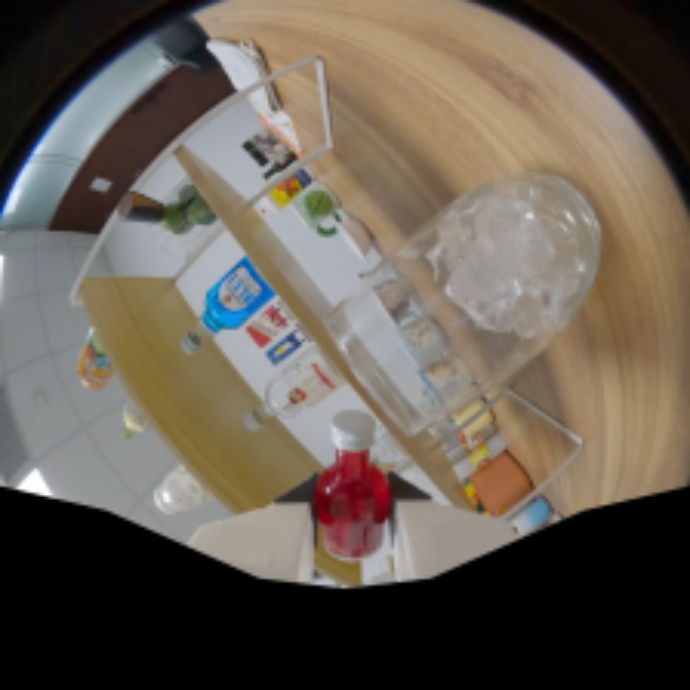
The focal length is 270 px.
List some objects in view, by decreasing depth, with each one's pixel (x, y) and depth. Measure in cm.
1. clear plastic bottle: [306, 380], 19.2 cm
2. blue bottle: [241, 294], 17.9 cm
3. glass jar: [488, 281], 7.4 cm

